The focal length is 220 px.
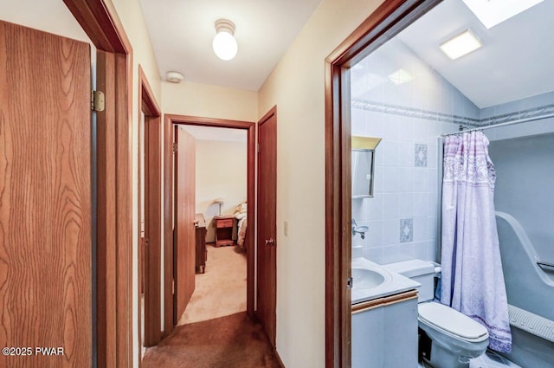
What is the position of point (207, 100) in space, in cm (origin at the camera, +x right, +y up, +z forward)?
(-71, 84, 222)

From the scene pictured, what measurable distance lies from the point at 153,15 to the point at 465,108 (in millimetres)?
2990

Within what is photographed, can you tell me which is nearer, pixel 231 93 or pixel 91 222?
pixel 91 222

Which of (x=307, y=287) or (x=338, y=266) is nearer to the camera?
(x=338, y=266)

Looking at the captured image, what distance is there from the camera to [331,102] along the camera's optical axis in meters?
1.10

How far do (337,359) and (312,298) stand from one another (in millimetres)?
296

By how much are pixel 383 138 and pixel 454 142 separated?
0.81m

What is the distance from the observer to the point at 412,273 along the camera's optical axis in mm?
1856

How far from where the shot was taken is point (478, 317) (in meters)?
1.97

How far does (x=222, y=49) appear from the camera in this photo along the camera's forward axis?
53.9 inches

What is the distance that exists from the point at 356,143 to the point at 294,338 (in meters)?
1.52

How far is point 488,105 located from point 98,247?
11.7 feet

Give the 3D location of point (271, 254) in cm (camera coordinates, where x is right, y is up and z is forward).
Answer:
(-5, -62, 193)

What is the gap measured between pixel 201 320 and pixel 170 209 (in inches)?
47.7

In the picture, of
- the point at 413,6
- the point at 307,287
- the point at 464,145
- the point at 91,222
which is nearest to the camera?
the point at 413,6

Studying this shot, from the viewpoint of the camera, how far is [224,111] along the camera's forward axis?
2.28 m

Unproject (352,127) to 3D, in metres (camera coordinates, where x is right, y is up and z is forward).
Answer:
(0.63, 0.47, 1.83)

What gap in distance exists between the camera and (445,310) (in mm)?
1832

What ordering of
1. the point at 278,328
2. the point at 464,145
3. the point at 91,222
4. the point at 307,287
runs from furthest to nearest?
the point at 464,145 → the point at 278,328 → the point at 307,287 → the point at 91,222

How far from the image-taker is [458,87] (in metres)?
2.29

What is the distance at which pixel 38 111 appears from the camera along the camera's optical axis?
807mm

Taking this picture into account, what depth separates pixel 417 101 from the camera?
6.89 ft

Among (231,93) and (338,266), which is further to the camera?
(231,93)
